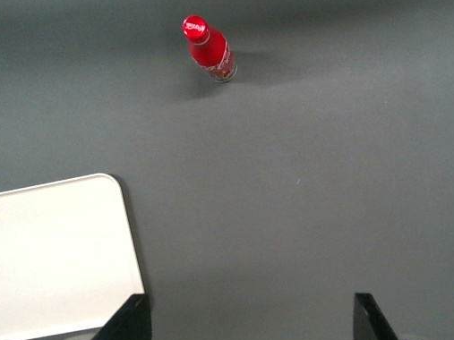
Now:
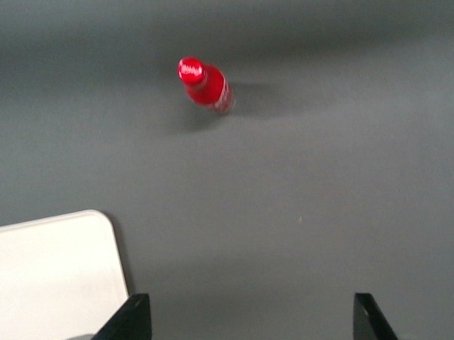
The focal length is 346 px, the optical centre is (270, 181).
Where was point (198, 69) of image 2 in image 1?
[201, 26]
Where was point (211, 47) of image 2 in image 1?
[214, 17]
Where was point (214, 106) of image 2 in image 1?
[216, 68]
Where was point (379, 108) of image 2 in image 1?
[373, 75]
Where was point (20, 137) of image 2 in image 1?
[33, 104]
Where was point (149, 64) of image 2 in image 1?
[155, 34]
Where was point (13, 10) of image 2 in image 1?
out of view
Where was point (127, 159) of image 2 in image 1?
[135, 125]
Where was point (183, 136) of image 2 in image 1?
[187, 102]
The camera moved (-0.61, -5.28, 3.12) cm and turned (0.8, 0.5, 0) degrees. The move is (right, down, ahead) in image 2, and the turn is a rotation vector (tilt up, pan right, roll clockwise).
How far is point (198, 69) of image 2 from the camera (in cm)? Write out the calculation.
Match in image 1: (201, 26)
Lens distortion: small
Without the rotation = (201, 26) rotated by (-0.8, -0.5, 0) degrees = (198, 31)
Disparity in y = 31 - 69 = -38 px
Pixels from centre = 31 - 181 = -150 px
Depth = (focal length × move down - pixels from centre × move ahead) / disparity = (346 × (-5.28) - (-150) × 3.12) / (-38) = (-1826.88 - (-468)) / (-38) = -1358.88 / (-38) = 35.8 cm
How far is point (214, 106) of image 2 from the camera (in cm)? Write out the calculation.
Match in image 1: (216, 68)
Lens distortion: small
Without the rotation = (216, 68) rotated by (-0.8, -0.5, 0) degrees = (213, 73)
Disparity in y = 73 - 106 = -33 px
Pixels from centre = 73 - 181 = -108 px
Depth = (focal length × move down - pixels from centre × move ahead) / disparity = (346 × (-5.28) - (-108) × 3.12) / (-33) = (-1826.88 - (-336.96)) / (-33) = -1489.92 / (-33) = 45.1 cm
